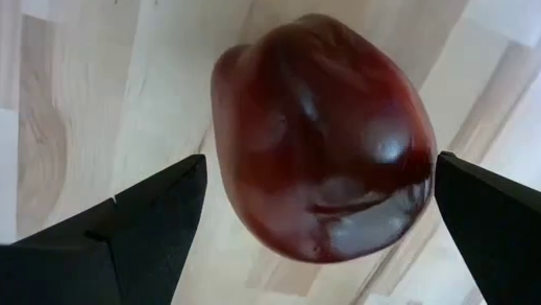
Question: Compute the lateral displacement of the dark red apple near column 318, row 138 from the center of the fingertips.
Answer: Looks like 0.4 centimetres left.

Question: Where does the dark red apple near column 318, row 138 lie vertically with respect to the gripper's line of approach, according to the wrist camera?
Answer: 1.7 centimetres up.

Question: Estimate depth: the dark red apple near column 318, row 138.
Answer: Approximately 9.3 centimetres.

